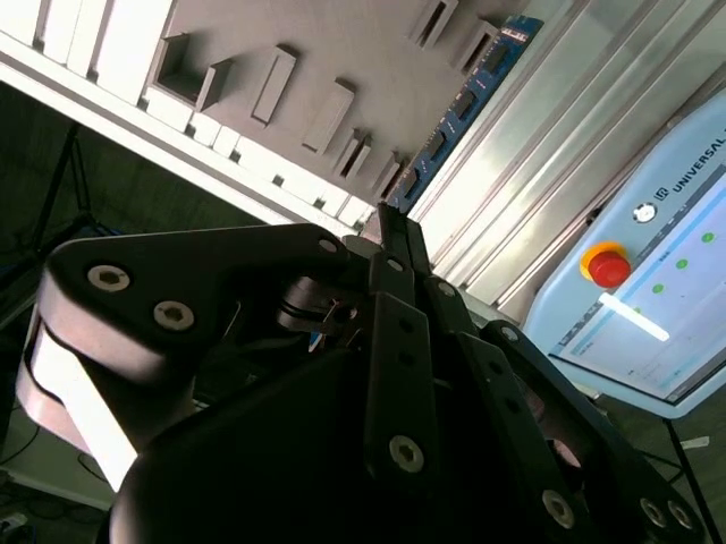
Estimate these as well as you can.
Which is at less depth: the spot at [711, 139] or the spot at [284, 432]? Answer: The spot at [284, 432].
How far does the spot at [615, 338] lie from the point of view of this shot? I need it in cm. Answer: Approx. 41.6 cm.
Locate the grey fixture tray with one point. Answer: [339, 35]
